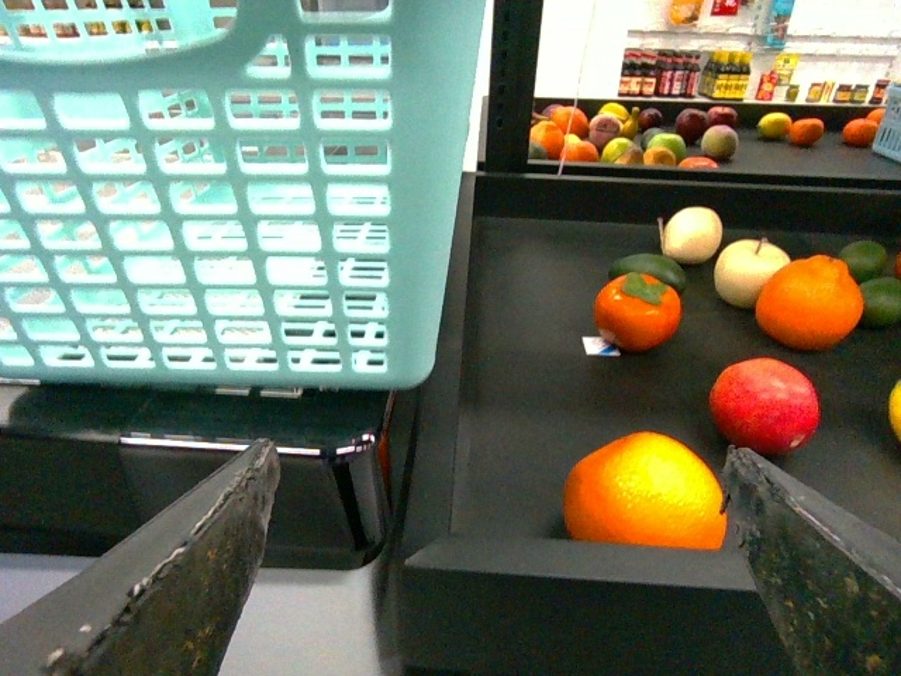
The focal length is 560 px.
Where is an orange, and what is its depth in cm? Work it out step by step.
Position in the image: (808, 309)
Edge pixels: (778, 270), (844, 337)
Size in the image = sqrt((844 - 778)^2 + (337 - 270)^2) = 94 px
Actual size ≈ 9.4 cm
Distance from the camera = focal length * actual size / size in the image = 560 * 9.4 / 94 = 56.0 cm
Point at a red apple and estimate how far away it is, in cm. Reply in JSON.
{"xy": [765, 402], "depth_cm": 41.9}
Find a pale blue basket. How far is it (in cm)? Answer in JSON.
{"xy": [230, 182], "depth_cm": 18.3}
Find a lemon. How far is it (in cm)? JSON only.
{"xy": [893, 402], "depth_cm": 48.7}
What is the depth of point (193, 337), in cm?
23.2
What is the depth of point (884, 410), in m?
0.523
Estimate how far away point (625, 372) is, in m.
0.570
